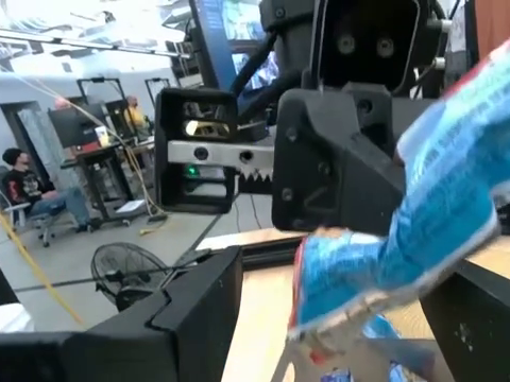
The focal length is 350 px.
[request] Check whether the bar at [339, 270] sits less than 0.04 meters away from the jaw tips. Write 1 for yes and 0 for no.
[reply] 1
